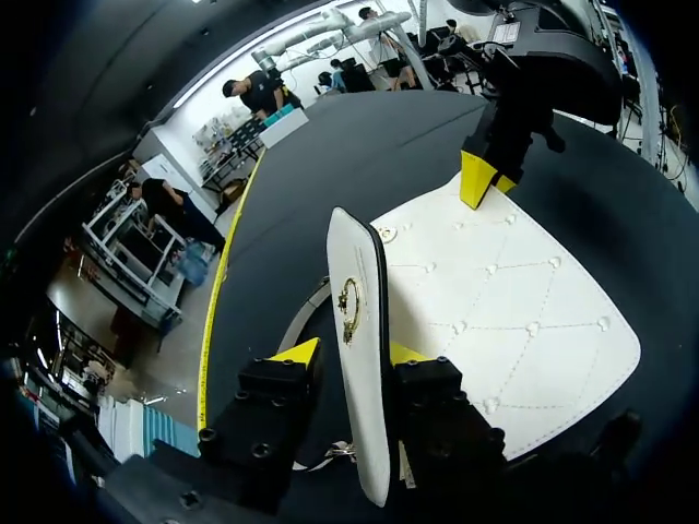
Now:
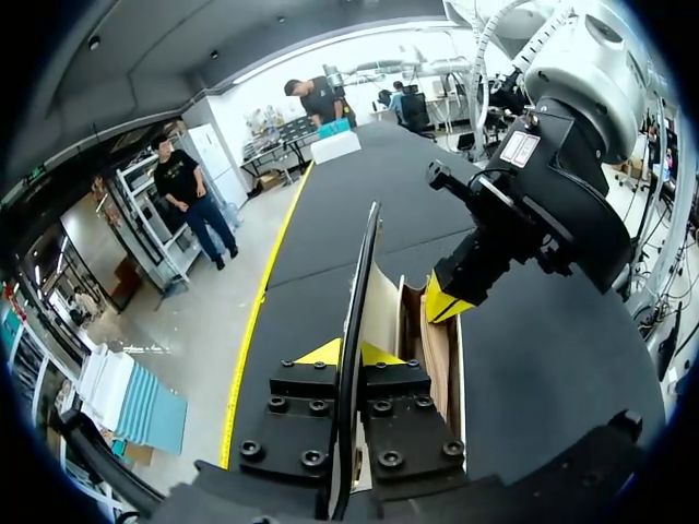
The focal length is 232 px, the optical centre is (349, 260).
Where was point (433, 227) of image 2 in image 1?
[396, 139]
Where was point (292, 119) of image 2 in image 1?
[239, 125]
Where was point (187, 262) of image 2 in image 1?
[174, 294]
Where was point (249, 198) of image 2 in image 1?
[218, 214]
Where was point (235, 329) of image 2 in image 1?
hidden
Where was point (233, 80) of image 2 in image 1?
[173, 104]
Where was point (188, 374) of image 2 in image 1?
hidden
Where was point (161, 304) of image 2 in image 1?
[161, 344]
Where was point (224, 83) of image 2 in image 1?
[165, 110]
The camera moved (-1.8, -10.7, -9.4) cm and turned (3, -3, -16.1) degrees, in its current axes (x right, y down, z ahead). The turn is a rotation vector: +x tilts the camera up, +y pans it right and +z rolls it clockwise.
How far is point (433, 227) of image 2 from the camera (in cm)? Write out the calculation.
Same point in image 1: (396, 139)
Lens distortion: too large to triangulate
Depth by eye ≈ 51.1 cm
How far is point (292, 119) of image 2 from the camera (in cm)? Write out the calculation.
Same point in image 1: (239, 125)
Lens distortion: too large to triangulate
Depth by eye ≈ 475.4 cm
